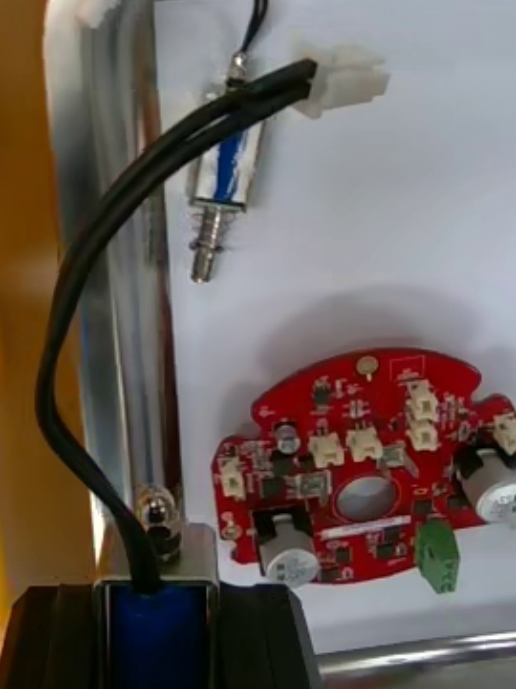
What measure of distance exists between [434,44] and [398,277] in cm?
6.5

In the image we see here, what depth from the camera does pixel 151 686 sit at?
101 mm

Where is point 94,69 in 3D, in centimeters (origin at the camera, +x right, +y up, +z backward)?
(-3.6, 6.1, -15.8)

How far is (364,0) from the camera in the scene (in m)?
0.189

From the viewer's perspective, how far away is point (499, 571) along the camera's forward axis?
0.271 m

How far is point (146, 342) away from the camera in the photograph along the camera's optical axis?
20.7 cm

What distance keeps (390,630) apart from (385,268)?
130 mm

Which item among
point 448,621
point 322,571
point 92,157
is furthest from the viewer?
point 448,621

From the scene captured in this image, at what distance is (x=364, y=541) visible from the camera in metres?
0.251

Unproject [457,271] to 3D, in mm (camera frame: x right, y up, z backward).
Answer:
(57, 22, -224)

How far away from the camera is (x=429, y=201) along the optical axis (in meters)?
0.214

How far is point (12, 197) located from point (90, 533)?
108 millimetres

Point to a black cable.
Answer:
(67, 306)

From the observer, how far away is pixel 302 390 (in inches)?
8.41

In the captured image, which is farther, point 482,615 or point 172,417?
point 482,615

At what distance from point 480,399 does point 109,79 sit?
5.49 inches

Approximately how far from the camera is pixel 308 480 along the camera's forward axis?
0.231m

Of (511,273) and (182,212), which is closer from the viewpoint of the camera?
(182,212)
